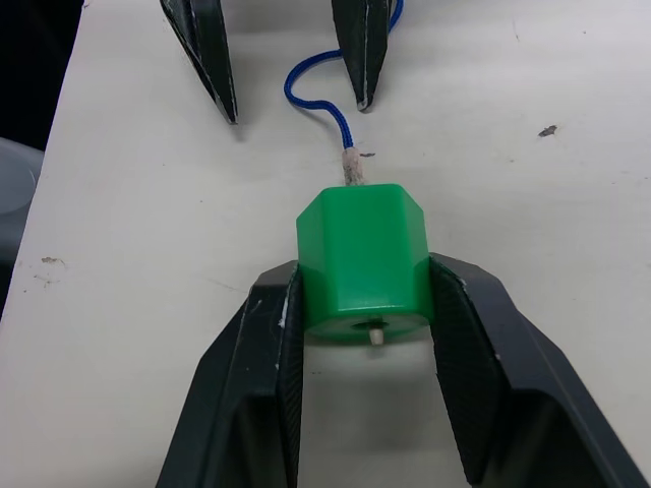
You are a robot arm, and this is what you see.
Input: Could you tell me how far apart the green hexagonal block seen at (361,260) and the spot at pixel (230,372) really are? Answer in a sentence.
Output: A straight line from the green hexagonal block seen at (361,260) to the spot at pixel (230,372) would be 3.5cm long.
Input: Where along the depth axis is the green hexagonal block seen at (361,260), counting from the camera? Answer in a sentence.
Output: Seen from the camera, the green hexagonal block seen at (361,260) lies at a depth of 8.2cm.
Input: Say whether the spot at pixel (230,372) sits closer to the lens than the spot at pixel (18,271) does. Yes or no?
Output: yes
Input: I need to know: is the spot at pixel (154,295) over 20cm from the camera? Yes or no?
Output: no
